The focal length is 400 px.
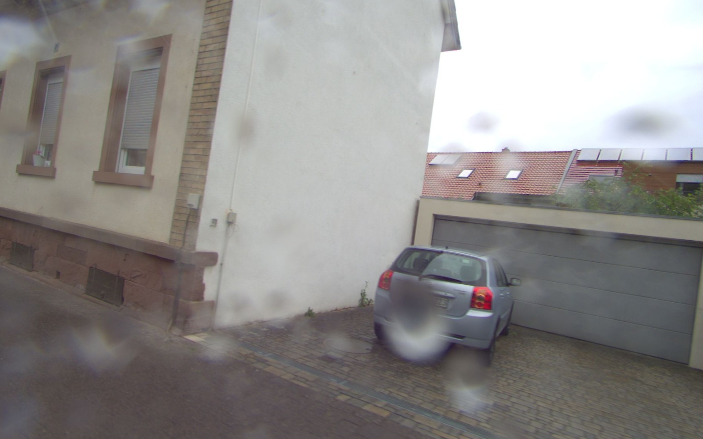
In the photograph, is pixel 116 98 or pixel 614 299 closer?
pixel 116 98

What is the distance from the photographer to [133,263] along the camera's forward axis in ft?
17.6

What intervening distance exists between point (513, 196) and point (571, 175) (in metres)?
4.26

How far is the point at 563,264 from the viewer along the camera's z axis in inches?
339

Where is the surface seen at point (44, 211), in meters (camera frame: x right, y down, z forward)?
(-5.32, -0.13, 6.90)

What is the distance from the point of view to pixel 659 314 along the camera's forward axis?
7.71 meters

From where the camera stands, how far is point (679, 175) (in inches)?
923

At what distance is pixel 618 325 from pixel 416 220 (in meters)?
4.84

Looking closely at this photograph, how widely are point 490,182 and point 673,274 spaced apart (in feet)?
77.6

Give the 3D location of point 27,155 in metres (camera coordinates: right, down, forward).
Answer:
(-6.08, -1.16, 7.51)

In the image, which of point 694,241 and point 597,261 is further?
point 597,261

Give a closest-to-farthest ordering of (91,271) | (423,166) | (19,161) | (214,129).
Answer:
1. (214,129)
2. (91,271)
3. (19,161)
4. (423,166)

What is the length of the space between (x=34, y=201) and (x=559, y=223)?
10229 millimetres

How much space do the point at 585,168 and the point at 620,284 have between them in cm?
2368

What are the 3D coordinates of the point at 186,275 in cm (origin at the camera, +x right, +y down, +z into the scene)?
(-198, 64, 477)

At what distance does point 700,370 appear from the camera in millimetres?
7116

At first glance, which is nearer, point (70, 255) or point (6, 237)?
point (70, 255)

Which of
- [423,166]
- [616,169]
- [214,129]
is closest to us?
[214,129]

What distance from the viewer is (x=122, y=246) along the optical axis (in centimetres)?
544

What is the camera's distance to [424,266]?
5288 mm

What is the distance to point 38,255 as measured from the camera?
6.80 meters

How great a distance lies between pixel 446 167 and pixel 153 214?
3198cm

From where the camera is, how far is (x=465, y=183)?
31.4 meters
